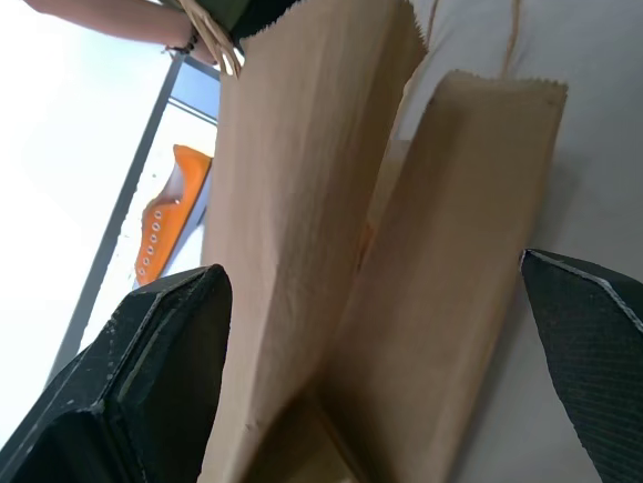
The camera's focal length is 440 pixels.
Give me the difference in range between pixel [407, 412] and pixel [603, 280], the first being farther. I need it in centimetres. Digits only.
4.9
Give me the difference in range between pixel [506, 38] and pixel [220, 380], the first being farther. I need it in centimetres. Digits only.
11.3
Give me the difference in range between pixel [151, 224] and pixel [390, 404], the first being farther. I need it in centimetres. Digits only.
52.6
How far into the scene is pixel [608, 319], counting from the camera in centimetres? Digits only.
6.8
